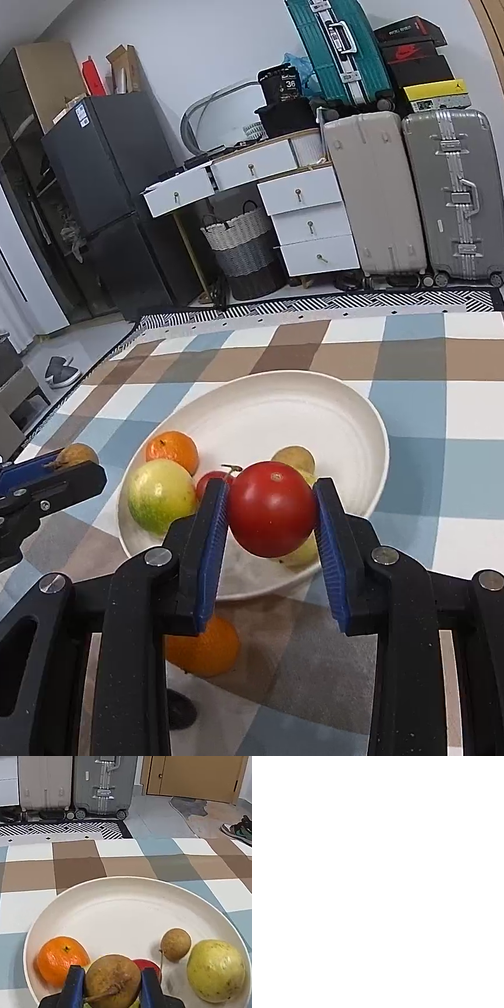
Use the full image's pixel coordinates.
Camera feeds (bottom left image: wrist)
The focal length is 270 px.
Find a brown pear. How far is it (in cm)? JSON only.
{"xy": [113, 982], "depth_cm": 11.5}
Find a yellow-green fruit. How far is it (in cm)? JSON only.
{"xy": [215, 971], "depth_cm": 22.3}
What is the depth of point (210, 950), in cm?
23.7
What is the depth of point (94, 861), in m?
0.433
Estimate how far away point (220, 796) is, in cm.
242.8
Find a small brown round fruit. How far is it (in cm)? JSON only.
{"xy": [175, 943], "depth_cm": 27.5}
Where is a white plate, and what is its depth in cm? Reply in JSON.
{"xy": [119, 909], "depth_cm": 33.4}
